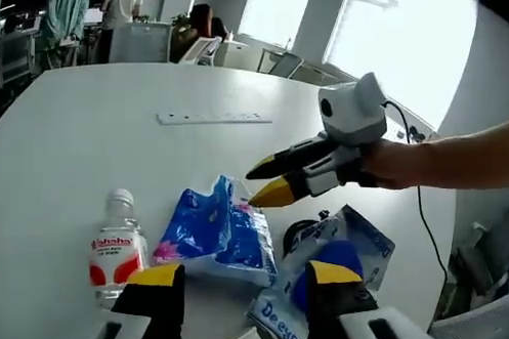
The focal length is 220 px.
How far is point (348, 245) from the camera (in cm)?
24.2
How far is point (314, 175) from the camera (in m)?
0.211
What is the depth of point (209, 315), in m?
0.163
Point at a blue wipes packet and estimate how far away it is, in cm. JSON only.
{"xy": [217, 236], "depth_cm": 18.9}
